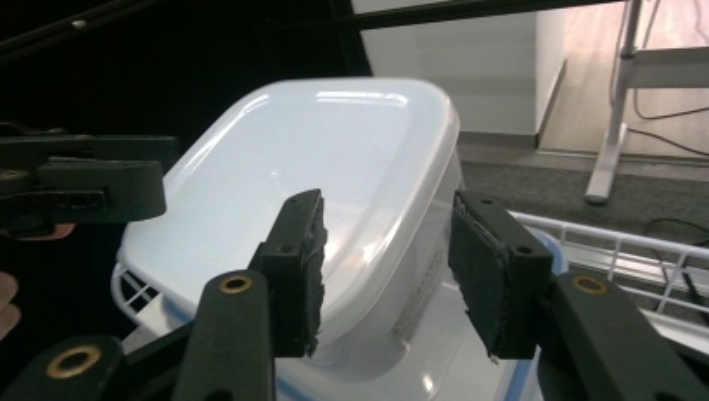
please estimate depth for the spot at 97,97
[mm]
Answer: 958
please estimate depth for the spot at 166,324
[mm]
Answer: 294
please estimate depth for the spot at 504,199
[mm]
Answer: 1473
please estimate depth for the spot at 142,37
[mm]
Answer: 1029
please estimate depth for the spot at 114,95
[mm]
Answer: 991
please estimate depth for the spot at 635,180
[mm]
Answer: 1373
